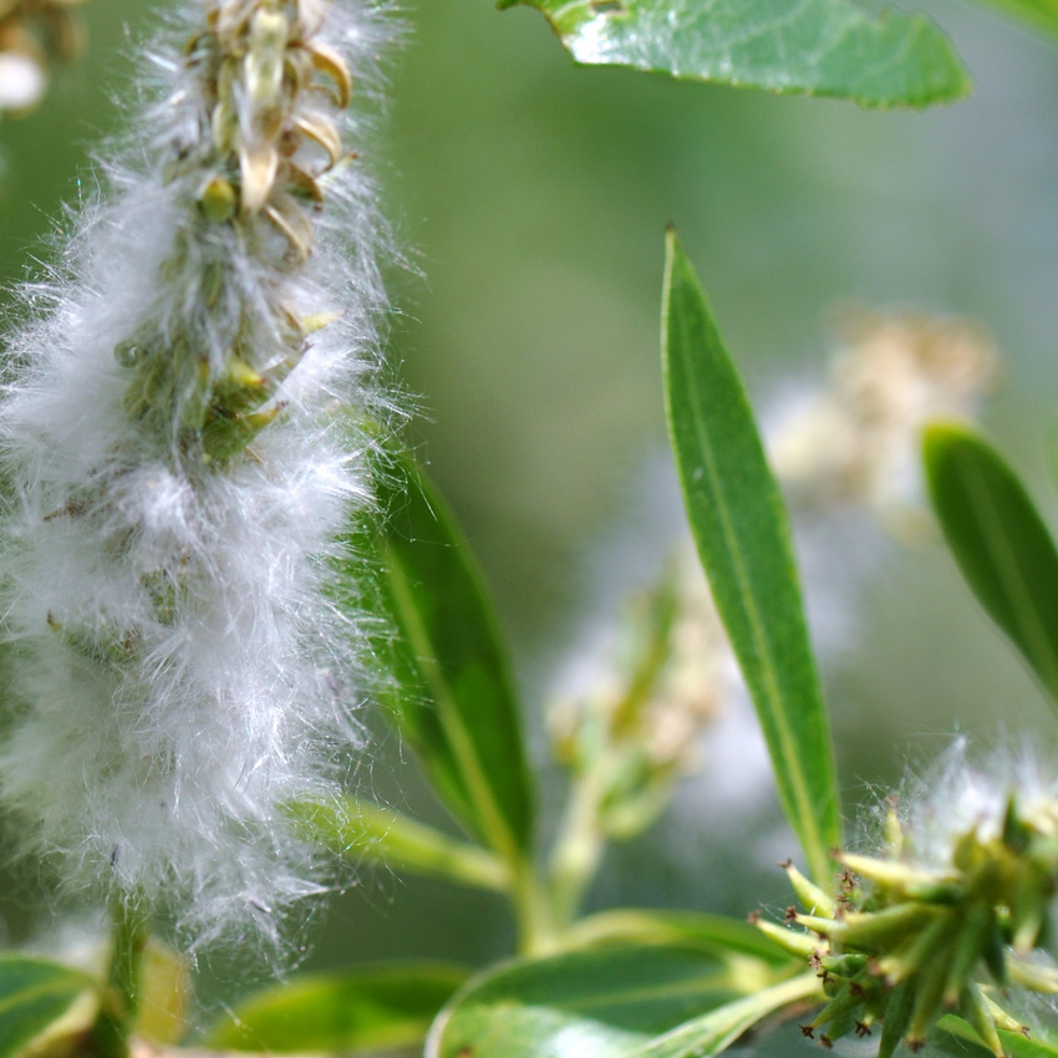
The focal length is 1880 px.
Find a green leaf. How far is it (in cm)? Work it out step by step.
Location: (748, 553)
Edges: (669, 238), (829, 880)
Apparent size = sqrt((829 - 669)^2 + (880 - 238)^2) = 662 px
Physical size: about 3.0 cm
Depth = focal length * physical size / apparent size = 1880 * 3.0 / 662 = 8.5 cm
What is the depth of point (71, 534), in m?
0.071
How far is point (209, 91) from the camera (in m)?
0.068
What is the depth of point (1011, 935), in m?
0.066
